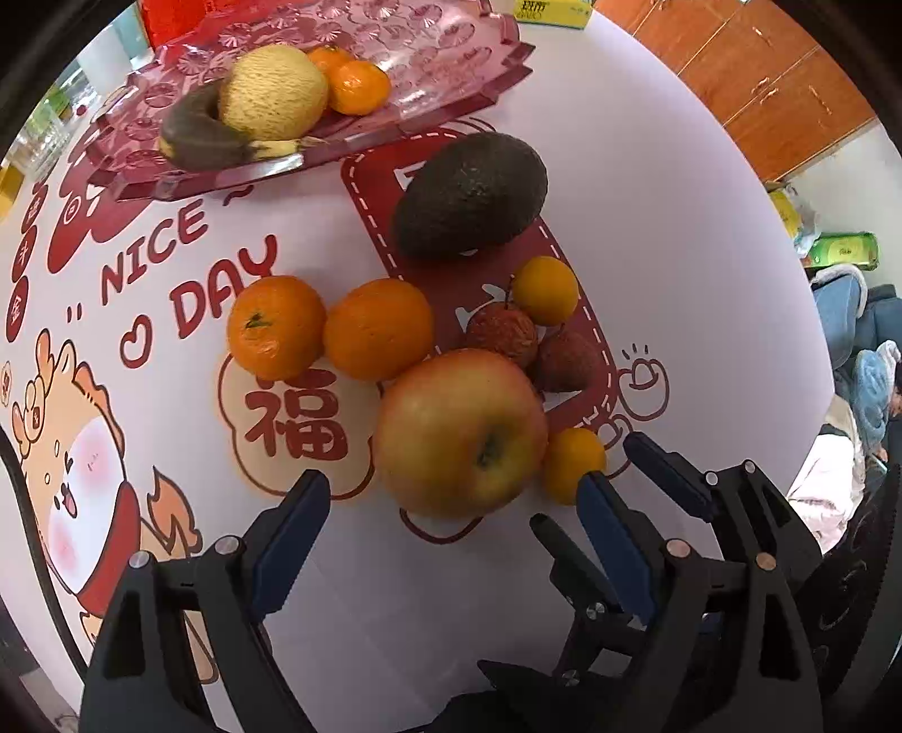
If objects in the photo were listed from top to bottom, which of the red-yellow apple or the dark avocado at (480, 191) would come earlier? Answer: The dark avocado.
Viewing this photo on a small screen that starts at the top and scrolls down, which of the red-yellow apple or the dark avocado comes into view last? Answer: The red-yellow apple.
